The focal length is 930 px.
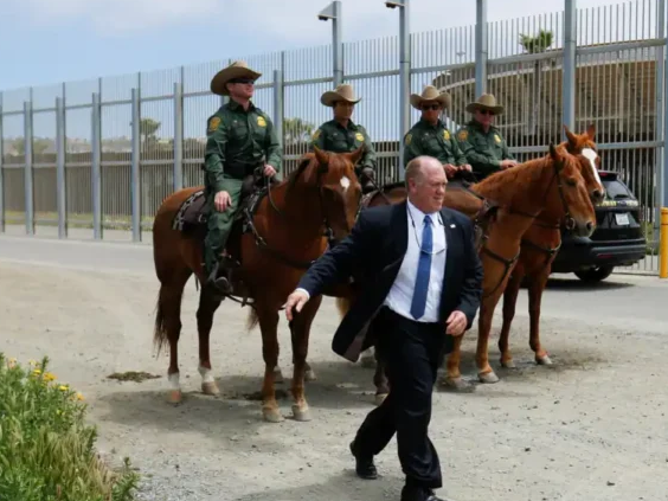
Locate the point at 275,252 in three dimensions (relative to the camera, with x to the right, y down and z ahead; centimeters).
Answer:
(-45, 2, 713)

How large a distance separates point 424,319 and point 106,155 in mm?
28818

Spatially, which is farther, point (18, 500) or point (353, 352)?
point (353, 352)

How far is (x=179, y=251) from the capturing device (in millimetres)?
8264

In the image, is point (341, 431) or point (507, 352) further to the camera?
point (507, 352)

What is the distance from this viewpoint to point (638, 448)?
5929mm

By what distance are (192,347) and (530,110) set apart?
39.9 feet

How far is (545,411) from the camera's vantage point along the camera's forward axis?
7.06 m

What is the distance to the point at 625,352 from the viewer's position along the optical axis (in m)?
9.51

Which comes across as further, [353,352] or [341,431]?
[341,431]

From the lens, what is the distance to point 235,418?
715 cm

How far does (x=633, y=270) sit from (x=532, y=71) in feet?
16.2

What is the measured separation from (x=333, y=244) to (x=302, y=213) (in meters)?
0.47

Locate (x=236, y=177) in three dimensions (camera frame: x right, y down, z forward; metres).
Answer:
(-0.82, -0.62, 7.87)

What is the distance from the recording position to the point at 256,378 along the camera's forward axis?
8.77 meters

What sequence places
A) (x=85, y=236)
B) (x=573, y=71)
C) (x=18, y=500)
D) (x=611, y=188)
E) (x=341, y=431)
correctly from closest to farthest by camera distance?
1. (x=18, y=500)
2. (x=341, y=431)
3. (x=611, y=188)
4. (x=573, y=71)
5. (x=85, y=236)

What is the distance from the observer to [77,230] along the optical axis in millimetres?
33859

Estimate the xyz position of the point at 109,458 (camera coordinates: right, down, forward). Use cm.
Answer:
(-144, 134, 604)

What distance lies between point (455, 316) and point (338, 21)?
20515 mm

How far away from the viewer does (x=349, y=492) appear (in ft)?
17.3

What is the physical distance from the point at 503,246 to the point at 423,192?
3.36 m

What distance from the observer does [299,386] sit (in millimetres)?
7069

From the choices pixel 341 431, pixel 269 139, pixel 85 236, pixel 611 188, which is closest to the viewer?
pixel 341 431
